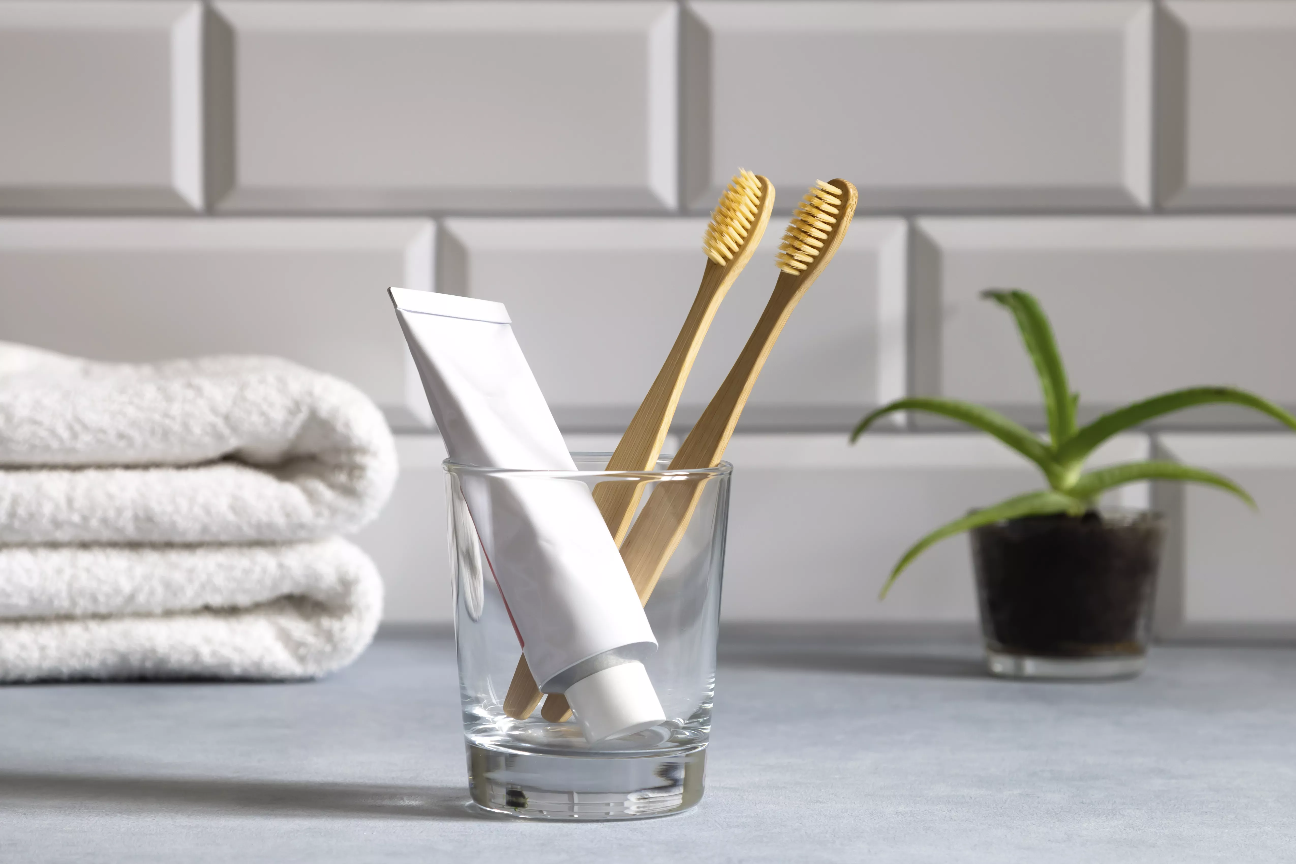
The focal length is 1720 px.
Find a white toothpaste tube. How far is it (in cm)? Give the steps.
Location: (534, 513)
Opposite edges: (437, 296), (631, 731)
Span in the image = √((631 − 437)² + (731 − 296)²) = 476 px
Real span ≈ 13.5 cm
Depth = focal length × real span ÷ span in the image = 1720 × 13.5 ÷ 476 = 48.8 cm
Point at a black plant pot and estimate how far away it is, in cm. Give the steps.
Location: (1068, 593)
Opposite edges: (981, 621), (1159, 564)
Span in the image = √((1159 − 981)² + (621 − 564)²) = 187 px
Real span ≈ 8.1 cm
Depth = focal length × real span ÷ span in the image = 1720 × 8.1 ÷ 187 = 74.5 cm
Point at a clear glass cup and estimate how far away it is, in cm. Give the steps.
Location: (673, 669)
Opposite edges: (559, 816), (639, 472)
Span in the image = √((639 − 559)² + (816 − 472)²) = 353 px
Real span ≈ 10.4 cm
Depth = focal length × real span ÷ span in the image = 1720 × 10.4 ÷ 353 = 50.7 cm
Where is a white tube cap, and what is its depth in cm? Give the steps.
Location: (614, 702)
Opposite edges: (572, 709), (656, 696)
Span in the image = √((656 − 572)² + (709 − 696)²) = 85 px
Real span ≈ 2.4 cm
Depth = focal length × real span ÷ span in the image = 1720 × 2.4 ÷ 85 = 48.6 cm
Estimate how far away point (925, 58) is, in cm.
85.9
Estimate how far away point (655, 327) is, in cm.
85.3
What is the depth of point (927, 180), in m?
0.861
